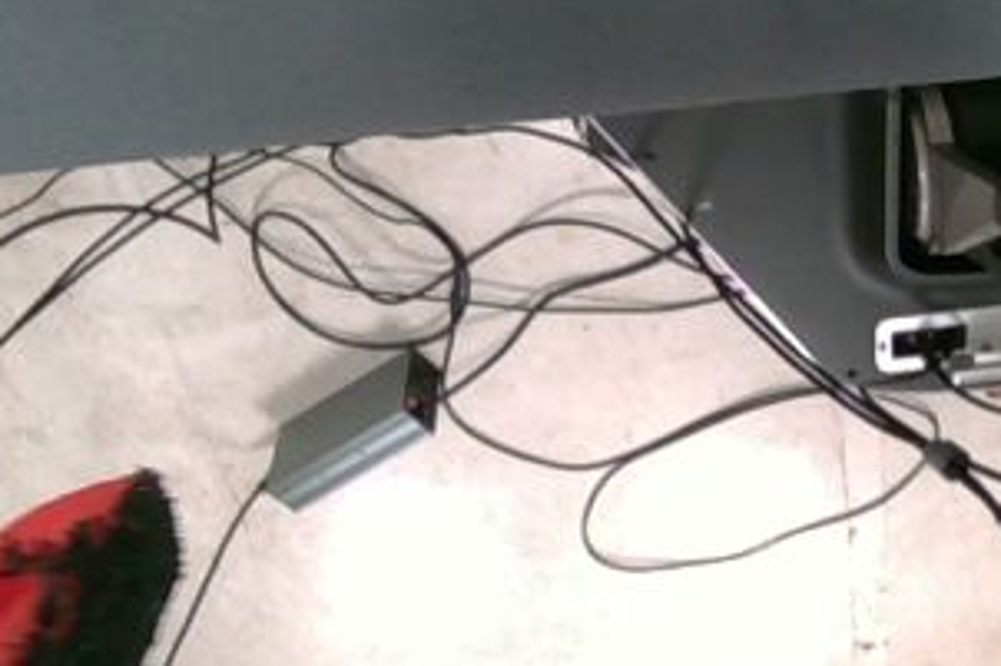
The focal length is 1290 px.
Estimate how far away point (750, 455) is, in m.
1.514
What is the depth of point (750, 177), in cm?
90.4
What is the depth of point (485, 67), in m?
0.209
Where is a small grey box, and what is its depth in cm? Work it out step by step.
Position in the image: (372, 415)
Opposite edges: (267, 477), (438, 381)
Size in the image = √((438 - 267)² + (477 - 381)²) = 196 px
Actual size ≈ 22.5 cm
Depth = focal length · actual size / size in the image = 1290 · 22.5 / 196 = 148.1 cm
